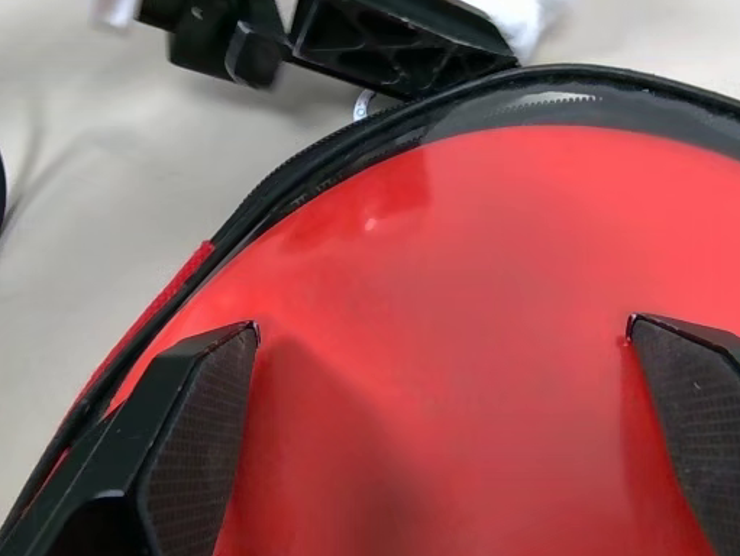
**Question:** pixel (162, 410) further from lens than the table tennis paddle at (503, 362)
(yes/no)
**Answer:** no

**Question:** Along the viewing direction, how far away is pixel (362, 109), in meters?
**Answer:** About 0.171 meters.

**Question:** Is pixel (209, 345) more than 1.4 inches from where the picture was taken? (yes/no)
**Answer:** yes

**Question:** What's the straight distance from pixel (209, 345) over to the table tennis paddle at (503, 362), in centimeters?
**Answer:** Looks like 5.2 centimeters.

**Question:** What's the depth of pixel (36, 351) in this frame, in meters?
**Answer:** About 0.143 meters.

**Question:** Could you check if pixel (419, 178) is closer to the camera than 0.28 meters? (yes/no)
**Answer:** yes

